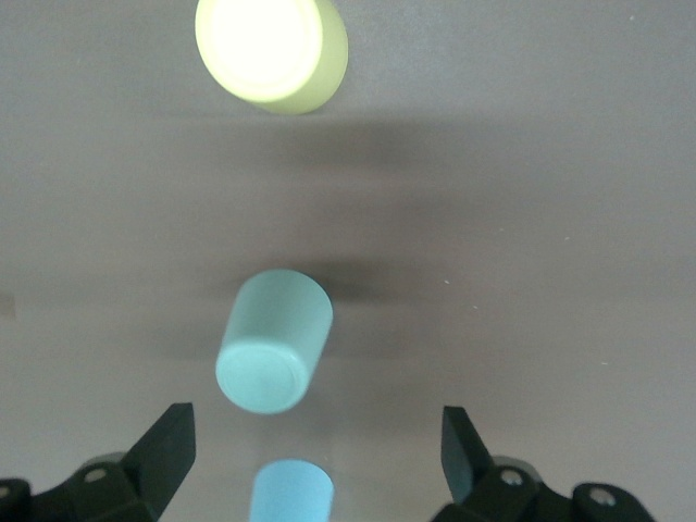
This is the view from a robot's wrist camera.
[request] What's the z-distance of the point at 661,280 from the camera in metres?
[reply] Somewhere near 0.316 meters.
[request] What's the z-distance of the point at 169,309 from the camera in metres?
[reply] Somewhere near 0.330 meters.
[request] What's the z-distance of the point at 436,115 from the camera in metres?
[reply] Somewhere near 0.273 meters.
